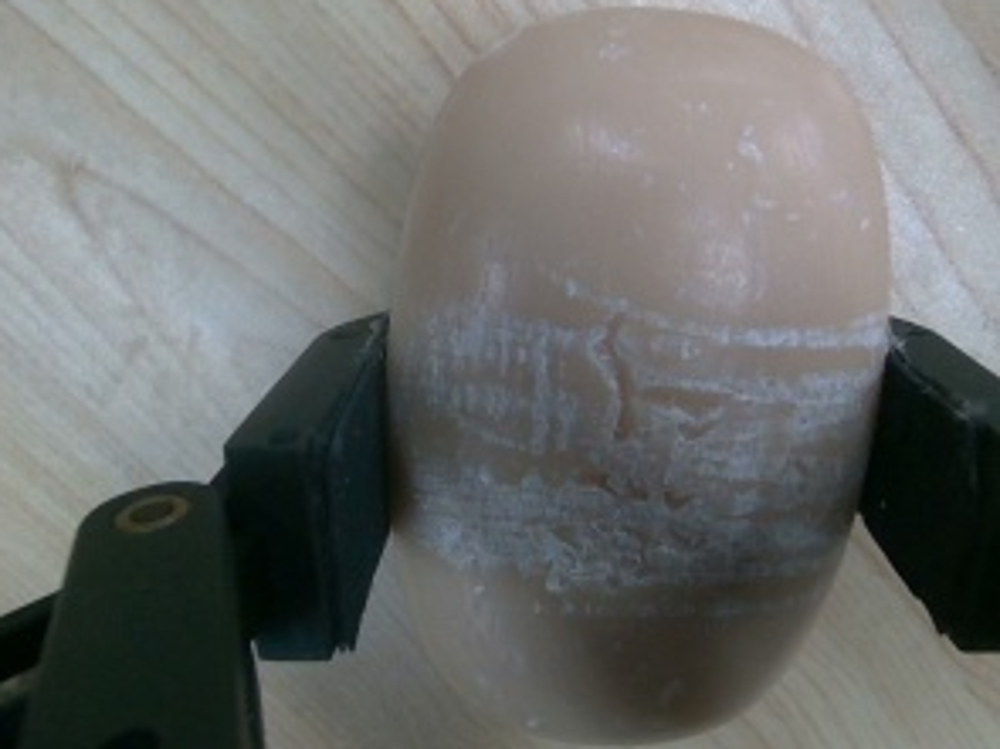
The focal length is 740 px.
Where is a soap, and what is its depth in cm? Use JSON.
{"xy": [642, 303], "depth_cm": 6.7}
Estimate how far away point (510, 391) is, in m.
0.070
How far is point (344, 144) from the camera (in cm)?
9.6
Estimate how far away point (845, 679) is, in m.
0.119
